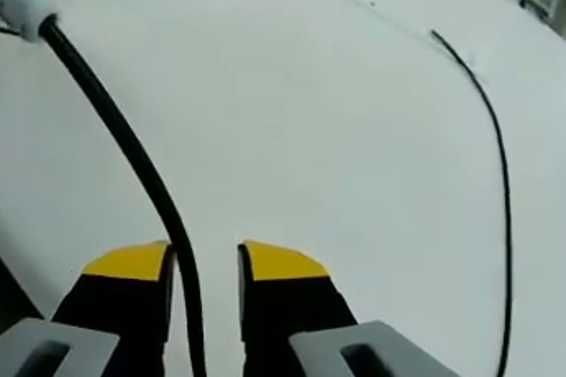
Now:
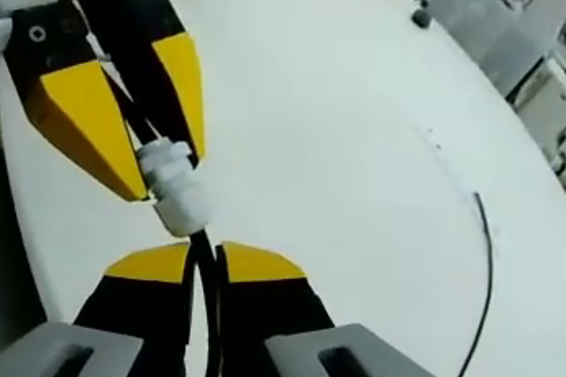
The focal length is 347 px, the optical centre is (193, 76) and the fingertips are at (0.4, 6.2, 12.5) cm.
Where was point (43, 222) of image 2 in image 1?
[1, 192]
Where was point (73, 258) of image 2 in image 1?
[44, 223]
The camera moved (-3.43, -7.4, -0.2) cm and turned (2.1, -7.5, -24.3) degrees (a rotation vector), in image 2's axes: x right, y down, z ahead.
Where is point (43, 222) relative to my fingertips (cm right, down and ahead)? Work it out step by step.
In image 1: (1, 192)
Lens distortion: too large to triangulate
Depth by eye ≈ 25.5 cm
Right of the camera ≈ -12.6 cm
Down from the camera ≈ 12.3 cm
From the fingertips = (right, down, depth) − fingertips = (-12.6, 12.3, 25.5) − (0.4, 6.2, 12.5) = (-13.0, 6.1, 13.0) cm
Is that point where the fingertips would close? no
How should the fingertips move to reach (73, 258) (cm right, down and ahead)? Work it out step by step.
In image 1: (44, 223)
Lens distortion: too large to triangulate
Depth by eye ≈ 24.2 cm
Right of the camera ≈ -9.7 cm
Down from the camera ≈ 14.8 cm
From the fingertips = (right, down, depth) − fingertips = (-9.7, 14.8, 24.2) − (0.4, 6.2, 12.5) = (-10.1, 8.6, 11.7) cm
Is that point where the fingertips would close? no
